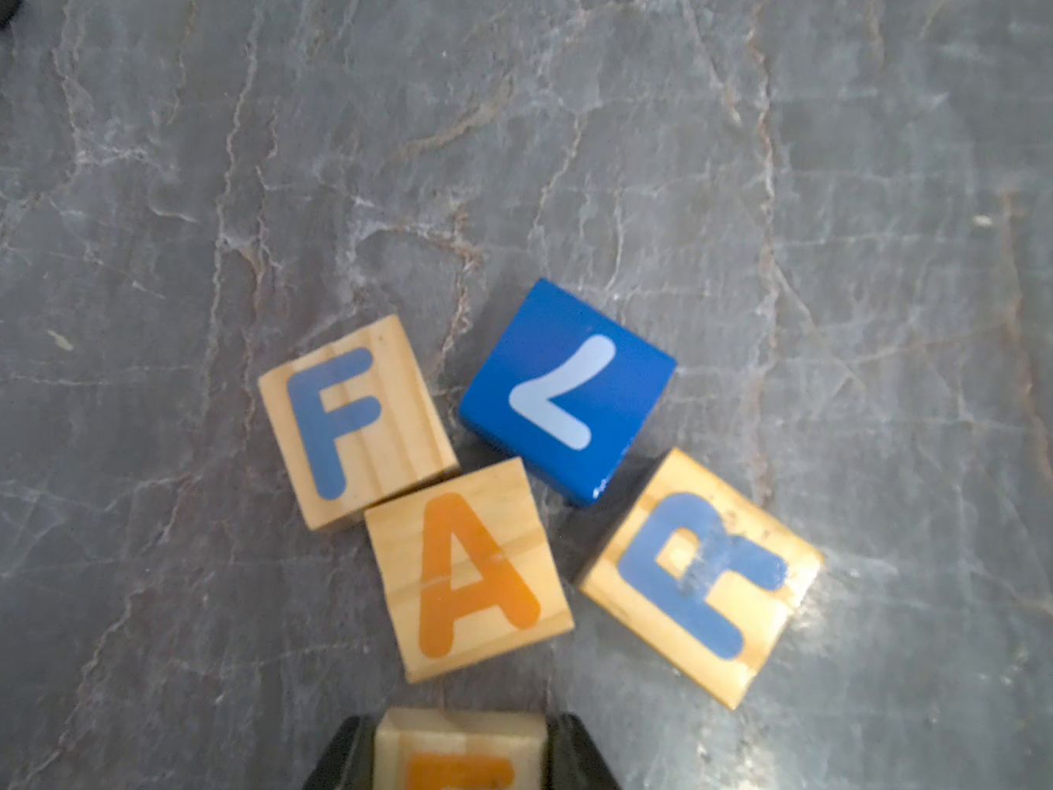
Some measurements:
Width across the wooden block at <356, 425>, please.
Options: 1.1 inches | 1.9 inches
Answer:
1.1 inches
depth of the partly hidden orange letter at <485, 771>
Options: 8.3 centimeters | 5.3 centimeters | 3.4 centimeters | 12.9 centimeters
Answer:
8.3 centimeters
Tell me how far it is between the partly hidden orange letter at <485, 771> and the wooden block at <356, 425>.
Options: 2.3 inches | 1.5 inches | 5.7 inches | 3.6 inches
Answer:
2.3 inches
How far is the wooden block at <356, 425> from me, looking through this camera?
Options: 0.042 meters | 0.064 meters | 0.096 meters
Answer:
0.096 meters
